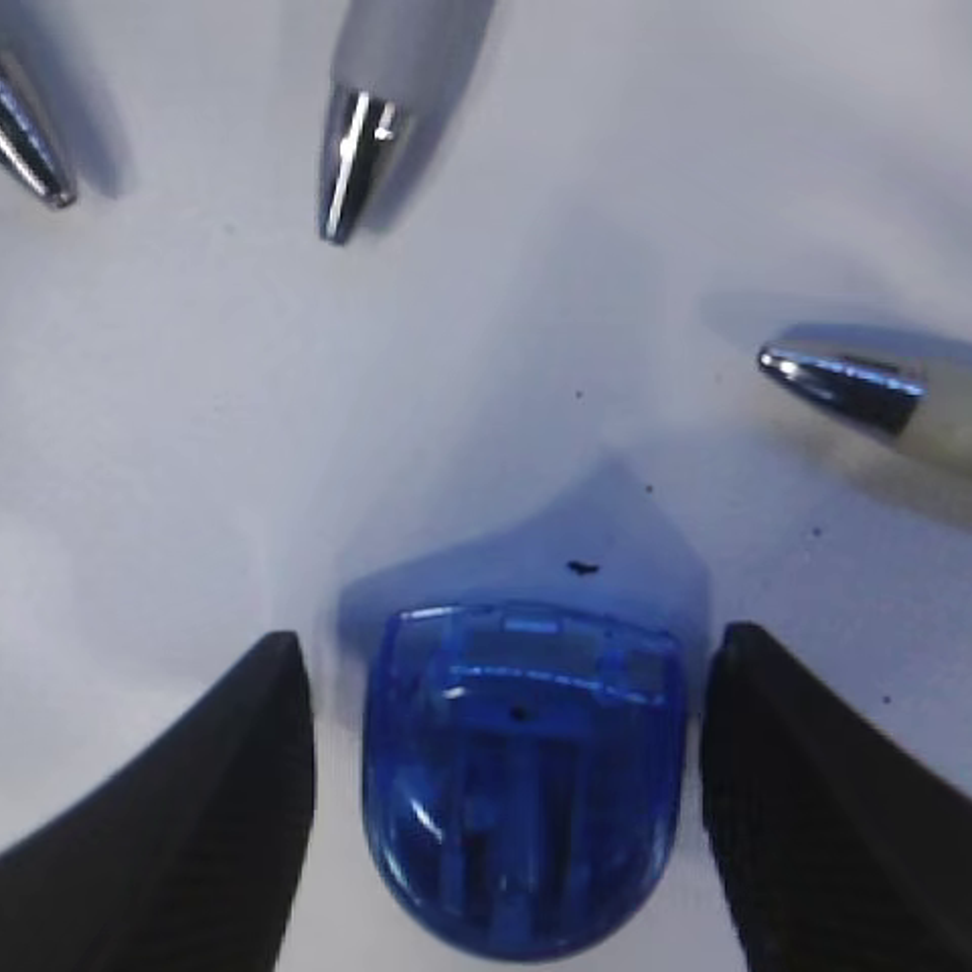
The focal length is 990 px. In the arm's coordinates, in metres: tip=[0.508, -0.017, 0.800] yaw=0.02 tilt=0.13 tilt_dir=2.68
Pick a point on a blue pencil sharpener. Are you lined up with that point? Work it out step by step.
Blue pencil sharpener: pixel (527, 778)
Spot straight below the gripper: (500, 655)
Error right in the picture ≈ 0.004 m
Error up in the picture ≈ -0.008 m
Picture right, in the arm's axes = (cos(yaw), sin(yaw)) = (cos(0.02), sin(0.02)) = (1.000, 0.020)
Picture up, in the arm's axes = (-sin(yaw), cos(yaw)) = (-0.020, 1.000)
Move = error right · picture right + error up · picture up = 0.004 · (1.000, 0.020) + (-0.008) · (-0.020, 1.000) = (0.004, -0.008) m
New position = tip + move = (0.508, -0.017) + (0.004, -0.008) = (0.512, -0.025) m
Distance to move = √(0.004² + (-0.008)²) = 0.009 m
Lined up (within 0.02 m)? 0.009 < 0.02, so yes
